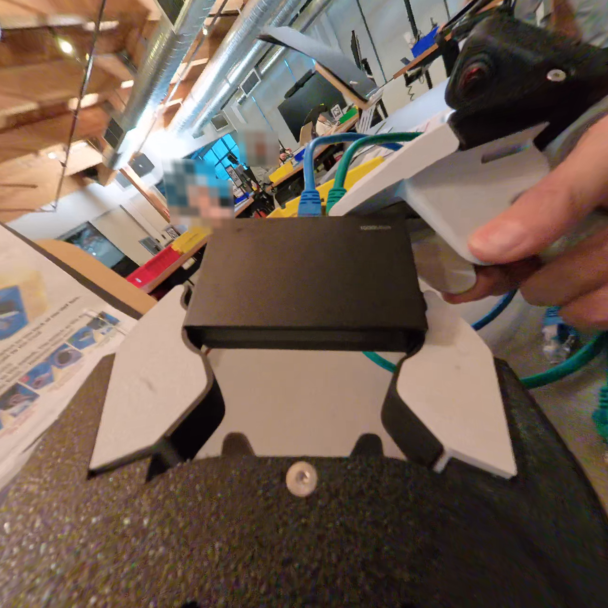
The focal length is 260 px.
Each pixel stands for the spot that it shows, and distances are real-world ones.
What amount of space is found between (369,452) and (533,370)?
0.539 ft

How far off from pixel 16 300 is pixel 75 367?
12.1cm

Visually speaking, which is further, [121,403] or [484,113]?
[484,113]

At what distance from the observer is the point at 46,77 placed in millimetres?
3346

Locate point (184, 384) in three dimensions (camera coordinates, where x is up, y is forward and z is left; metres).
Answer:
(-0.023, 0.072, 0.034)

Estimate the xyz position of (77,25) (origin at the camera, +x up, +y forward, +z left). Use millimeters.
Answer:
(3450, 3163, 2810)

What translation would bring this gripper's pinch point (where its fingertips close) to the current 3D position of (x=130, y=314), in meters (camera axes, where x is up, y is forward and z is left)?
(-0.026, 0.229, 0.252)

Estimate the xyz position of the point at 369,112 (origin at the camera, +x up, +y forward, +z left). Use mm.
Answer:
(749, 1000, -258)

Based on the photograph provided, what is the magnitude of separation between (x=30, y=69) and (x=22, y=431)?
5340 mm

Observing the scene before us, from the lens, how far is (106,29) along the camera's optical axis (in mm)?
3469

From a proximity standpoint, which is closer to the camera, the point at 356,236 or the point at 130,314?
the point at 356,236

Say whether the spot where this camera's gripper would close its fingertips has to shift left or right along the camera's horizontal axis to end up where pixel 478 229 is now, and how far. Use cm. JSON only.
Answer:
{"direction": "right", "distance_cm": 6.7}

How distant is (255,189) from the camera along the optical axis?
407.0 cm

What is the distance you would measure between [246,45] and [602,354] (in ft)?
23.42

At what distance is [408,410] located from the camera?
0.215ft

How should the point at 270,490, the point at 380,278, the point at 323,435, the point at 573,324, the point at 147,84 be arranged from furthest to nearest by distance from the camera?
the point at 147,84, the point at 323,435, the point at 573,324, the point at 380,278, the point at 270,490

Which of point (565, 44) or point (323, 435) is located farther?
point (323, 435)

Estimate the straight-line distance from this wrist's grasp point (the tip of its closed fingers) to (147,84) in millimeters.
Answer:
5309

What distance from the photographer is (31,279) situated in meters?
0.34

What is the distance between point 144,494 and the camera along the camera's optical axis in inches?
1.85

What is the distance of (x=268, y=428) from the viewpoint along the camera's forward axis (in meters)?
0.25

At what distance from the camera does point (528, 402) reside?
0.222ft

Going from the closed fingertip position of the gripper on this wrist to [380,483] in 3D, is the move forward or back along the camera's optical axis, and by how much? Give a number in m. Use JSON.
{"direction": "back", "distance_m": 0.095}

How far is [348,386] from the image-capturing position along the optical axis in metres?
0.23

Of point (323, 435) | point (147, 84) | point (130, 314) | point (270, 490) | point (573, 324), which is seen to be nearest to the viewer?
point (270, 490)

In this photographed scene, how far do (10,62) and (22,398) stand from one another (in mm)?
5186

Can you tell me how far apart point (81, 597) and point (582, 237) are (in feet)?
0.59
